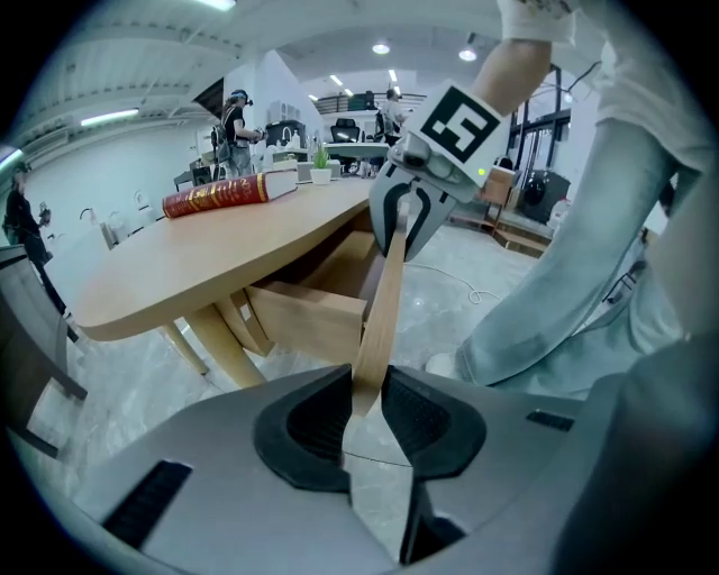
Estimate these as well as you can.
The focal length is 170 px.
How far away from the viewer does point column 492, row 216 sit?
Roughly 68.0 inches

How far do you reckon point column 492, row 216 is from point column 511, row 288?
Roughly 54.8 inches

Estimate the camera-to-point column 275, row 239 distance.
Roughly 4.6 inches

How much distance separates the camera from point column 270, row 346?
Roughly 7.1 inches

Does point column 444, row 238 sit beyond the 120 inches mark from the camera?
No

